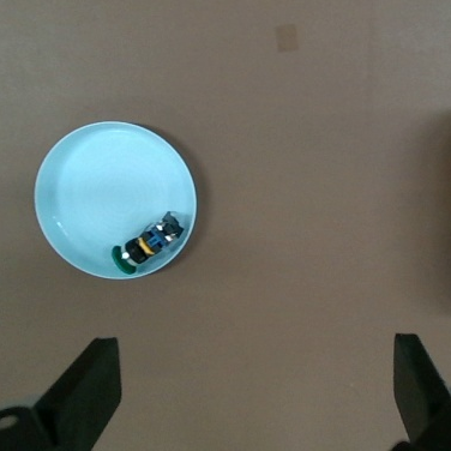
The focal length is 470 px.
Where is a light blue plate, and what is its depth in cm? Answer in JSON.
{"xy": [110, 180], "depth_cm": 54.5}
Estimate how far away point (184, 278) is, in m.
0.567
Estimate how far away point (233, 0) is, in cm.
52.3
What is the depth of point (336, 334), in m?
0.580
